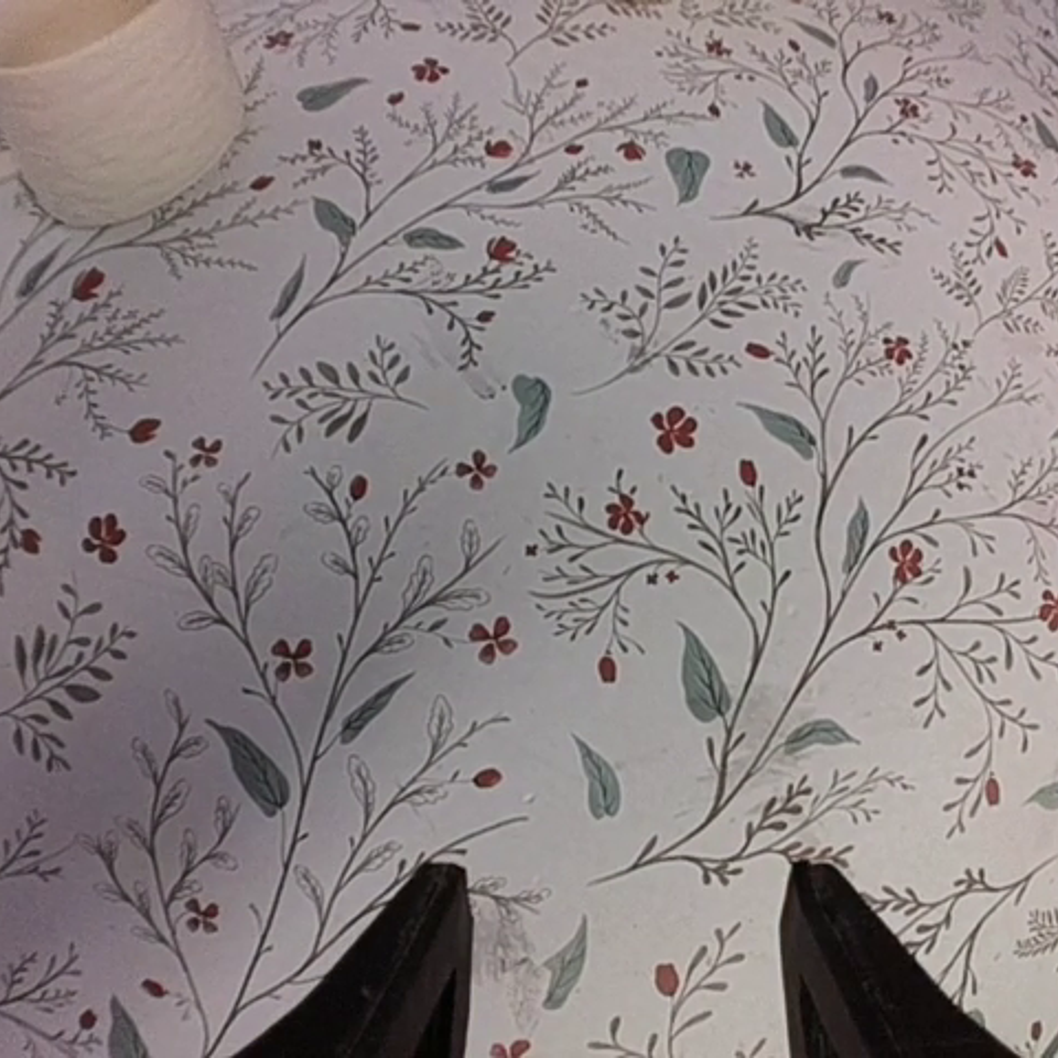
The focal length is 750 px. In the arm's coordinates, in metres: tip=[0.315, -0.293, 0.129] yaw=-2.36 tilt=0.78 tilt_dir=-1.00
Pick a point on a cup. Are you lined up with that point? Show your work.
Cup: pixel (111, 93)
Going straight down, the gripper lands at: (545, 820)
Error right in the picture ≈ -0.164 m
Error up in the picture ≈ 0.214 m
Picture right, in the arm's axes = (cos(yaw), sin(yaw)) = (cos(-2.36), sin(-2.36)) = (-0.710, -0.704)
Picture up, in the arm's axes = (-sin(yaw), cos(yaw)) = (0.704, -0.710)
Move = error right × picture right + error up × picture up = -0.164 × (-0.710, -0.704) + 0.214 × (0.704, -0.710) = (0.267, -0.036) m
Goal = tip + move = (0.315, -0.293) + (0.267, -0.036) = (0.582, -0.329) m
Length of the move = √(0.267² + (-0.036)²) = 0.269 m
Lined up (within 0.02 m)? 0.269 ≥ 0.02, so no
